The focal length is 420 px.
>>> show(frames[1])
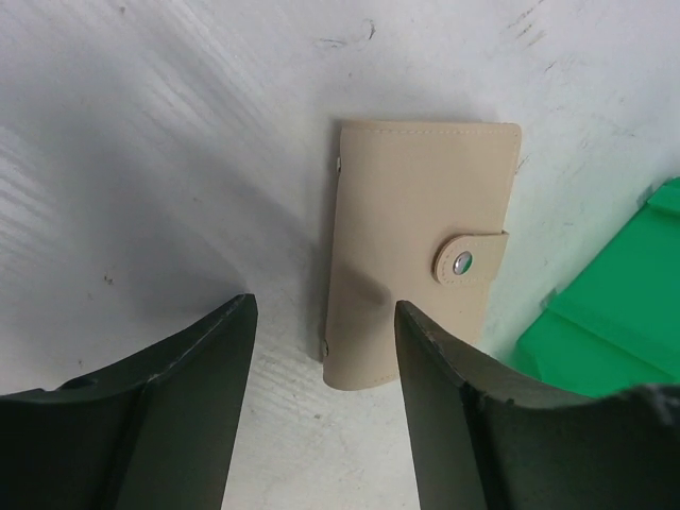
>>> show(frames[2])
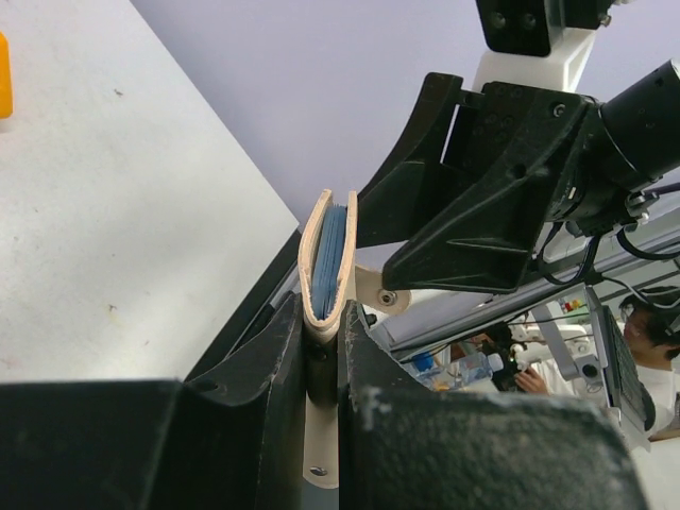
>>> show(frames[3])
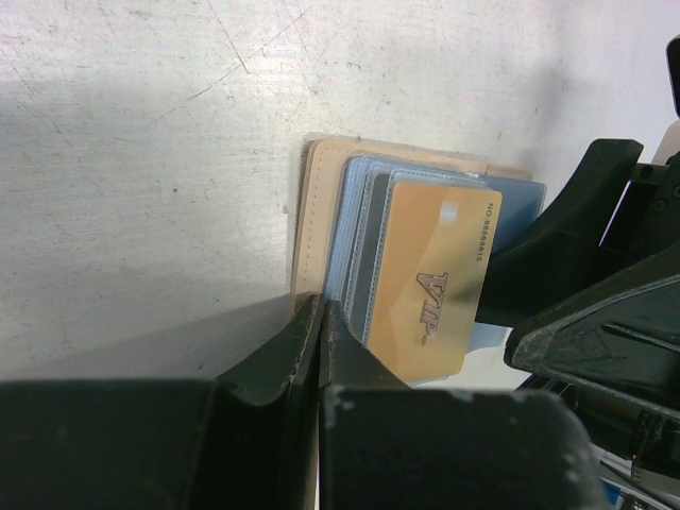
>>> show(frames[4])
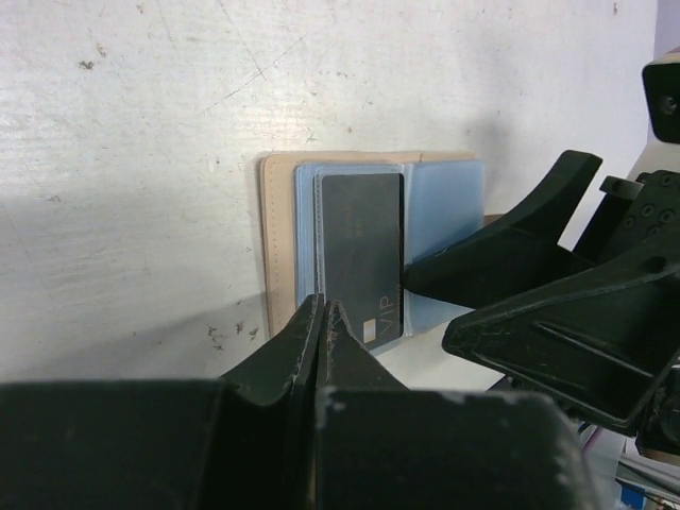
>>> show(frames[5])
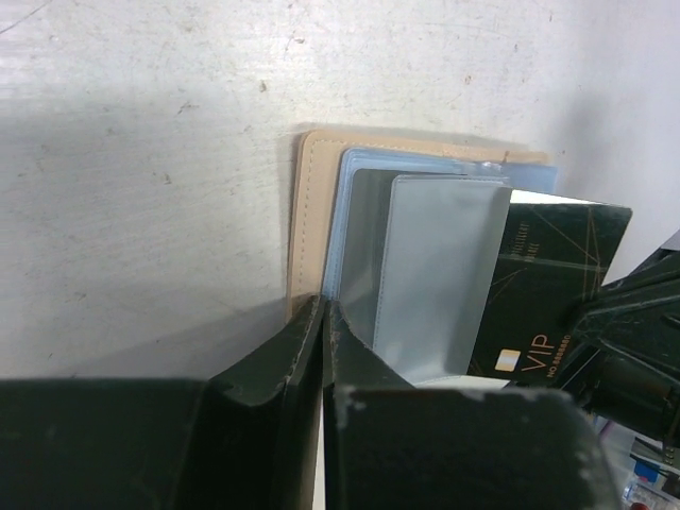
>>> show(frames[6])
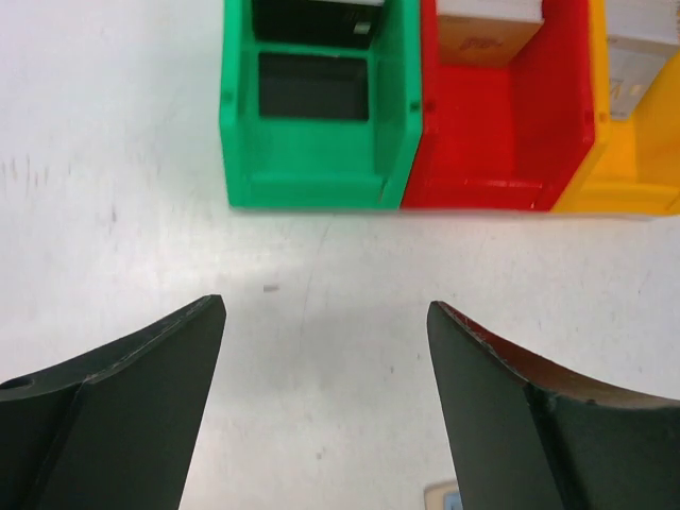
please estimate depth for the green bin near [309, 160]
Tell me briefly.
0.323 meters or so.
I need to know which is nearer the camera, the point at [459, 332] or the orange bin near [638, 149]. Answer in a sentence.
The point at [459, 332] is nearer.
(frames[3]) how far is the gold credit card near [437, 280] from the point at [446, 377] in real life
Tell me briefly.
About 0.051 meters, straight-line.
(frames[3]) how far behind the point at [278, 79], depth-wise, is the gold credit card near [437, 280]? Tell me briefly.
By about 0.046 meters.
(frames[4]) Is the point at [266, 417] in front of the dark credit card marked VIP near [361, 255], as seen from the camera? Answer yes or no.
yes
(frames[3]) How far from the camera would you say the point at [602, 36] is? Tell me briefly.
Close to 0.284 meters.
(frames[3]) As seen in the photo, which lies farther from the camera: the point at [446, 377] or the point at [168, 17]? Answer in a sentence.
That's the point at [446, 377].
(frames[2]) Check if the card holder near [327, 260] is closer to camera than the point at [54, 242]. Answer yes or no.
yes
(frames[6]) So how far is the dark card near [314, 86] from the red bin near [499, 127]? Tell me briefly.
0.158 meters or so.
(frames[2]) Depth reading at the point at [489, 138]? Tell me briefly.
Somewhere near 0.228 meters.
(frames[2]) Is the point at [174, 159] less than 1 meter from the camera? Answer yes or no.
yes
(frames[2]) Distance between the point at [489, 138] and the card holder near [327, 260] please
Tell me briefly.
About 0.144 meters apart.
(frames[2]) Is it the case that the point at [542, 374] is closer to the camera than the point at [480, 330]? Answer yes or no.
no
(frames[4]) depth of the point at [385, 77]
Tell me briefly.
Approximately 0.208 meters.
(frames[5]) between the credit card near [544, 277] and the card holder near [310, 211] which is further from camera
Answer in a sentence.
The credit card is the more distant one.
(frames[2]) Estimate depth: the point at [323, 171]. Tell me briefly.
Somewhere near 0.784 meters.
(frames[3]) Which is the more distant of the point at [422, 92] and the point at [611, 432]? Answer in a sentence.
That would be the point at [611, 432].
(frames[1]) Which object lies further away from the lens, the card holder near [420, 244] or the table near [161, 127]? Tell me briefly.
Looks like the card holder.
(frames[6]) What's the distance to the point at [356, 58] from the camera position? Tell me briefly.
Roughly 0.328 meters.
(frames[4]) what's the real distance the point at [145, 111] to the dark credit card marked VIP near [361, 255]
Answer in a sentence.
The distance is about 0.105 meters.
